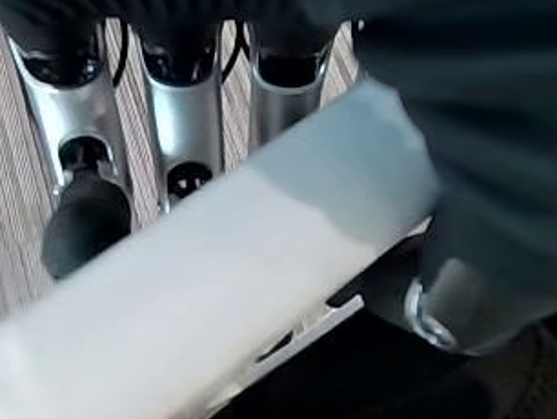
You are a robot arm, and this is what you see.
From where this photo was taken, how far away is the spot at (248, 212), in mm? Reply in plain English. In this image, the depth of the spot at (248, 212) is roughly 89 millimeters.
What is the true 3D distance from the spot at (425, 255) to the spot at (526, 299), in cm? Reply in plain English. In the real scene, the spot at (425, 255) and the spot at (526, 299) are separated by 2 centimeters, point to point.
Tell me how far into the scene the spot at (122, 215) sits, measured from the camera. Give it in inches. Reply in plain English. The spot at (122, 215) appears at a camera distance of 5 inches.
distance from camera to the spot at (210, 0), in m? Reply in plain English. The depth of the spot at (210, 0) is 0.08 meters.
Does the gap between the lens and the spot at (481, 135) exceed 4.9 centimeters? Yes.
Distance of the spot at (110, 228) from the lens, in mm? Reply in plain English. The z-distance from the camera to the spot at (110, 228) is 124 millimeters.
